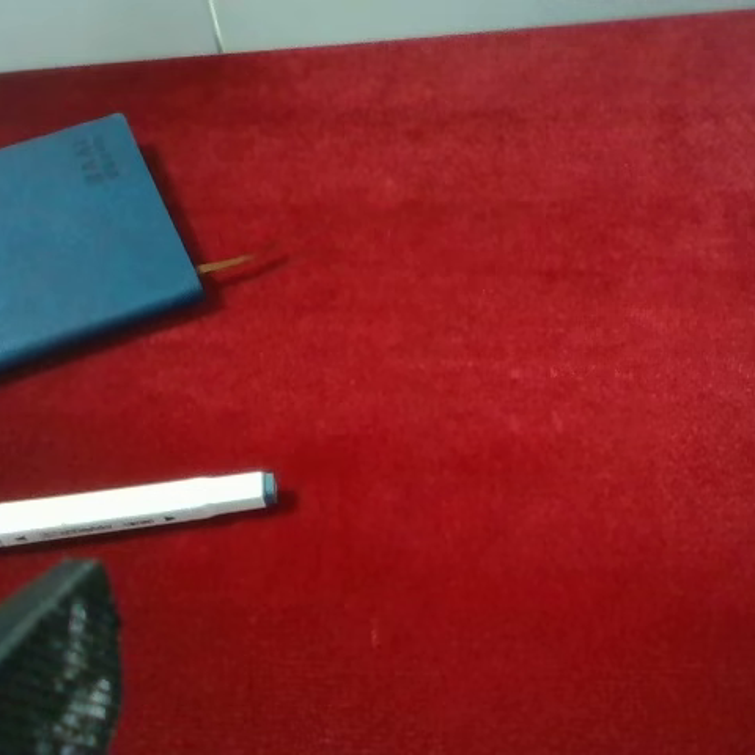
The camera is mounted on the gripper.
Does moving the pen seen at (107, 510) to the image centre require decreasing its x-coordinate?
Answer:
no
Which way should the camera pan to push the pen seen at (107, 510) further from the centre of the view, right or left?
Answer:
right
